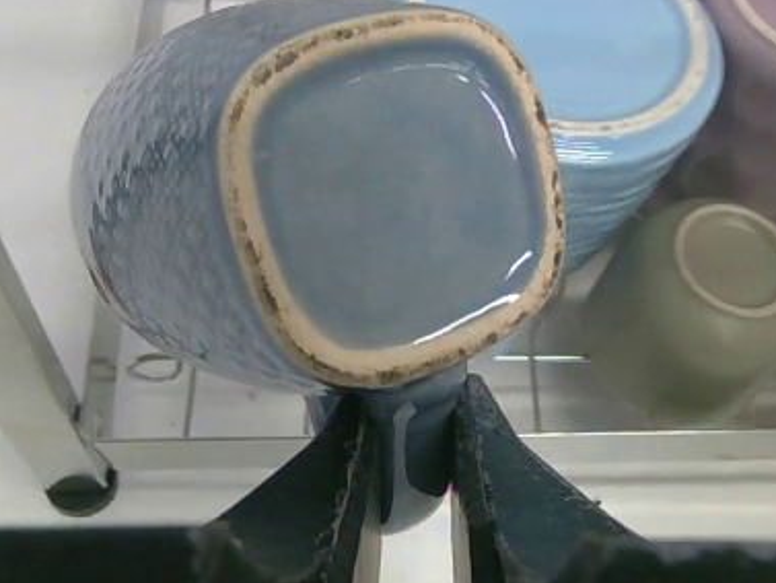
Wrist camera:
[request] how wide is the light blue mug @ (318,198), more than 10 cm? Reply YES or NO.
[reply] NO
[request] From this vantage point, how far off is the light blue mug @ (318,198)? Reply in plain English.
[reply] The light blue mug @ (318,198) sits about 10.6 cm away.
[request] Can you estimate how far the small grey-beige mug @ (707,307) is from the light blue mug @ (318,198)? Reply in plain English.
[reply] Around 15.8 cm, point to point.
[request] What's the depth to the small grey-beige mug @ (707,307)? Reply in plain English.
[reply] I'd estimate 23.2 cm.
